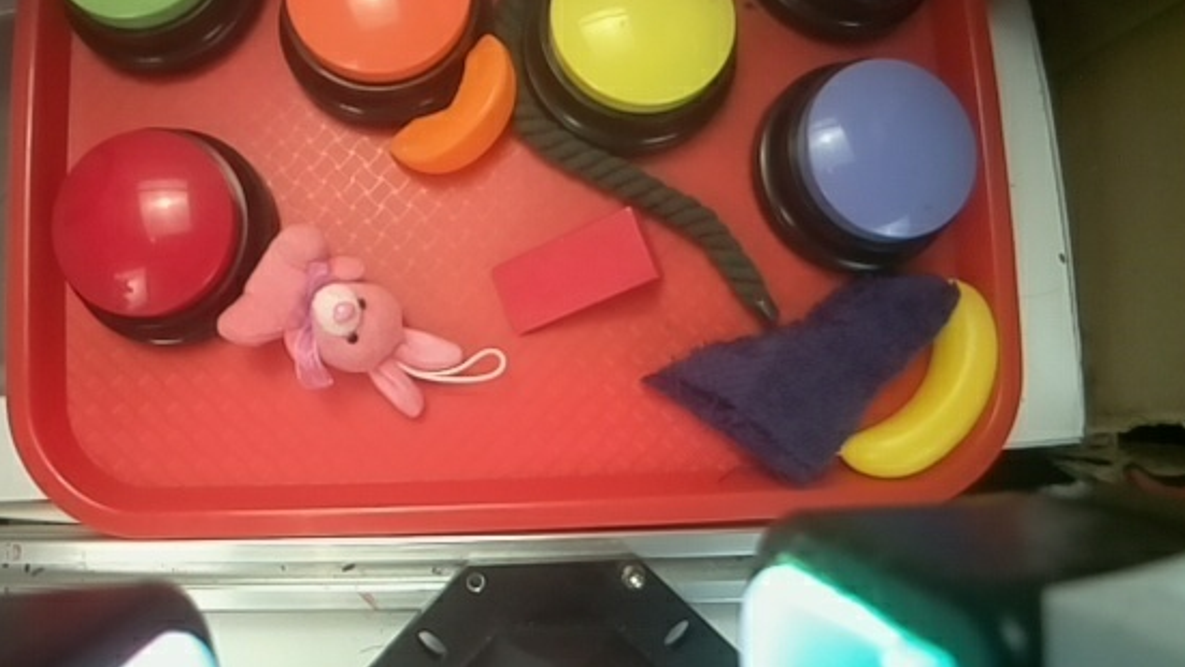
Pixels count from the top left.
1. Compared with 0.05 m, is the red button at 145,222 narrower? Answer yes or no.
No.
2. Judging by the image, which way, down or up, should the small bunny go to reach the red tray at 153,442?
down
3. If the robot picked up the red button and carried it over to the red tray at 153,442, would it move up or down in the image?
down
4. Picture the camera frozen in place: which way must the red tray at 153,442 move to reach the horizontal centre of the image?
right
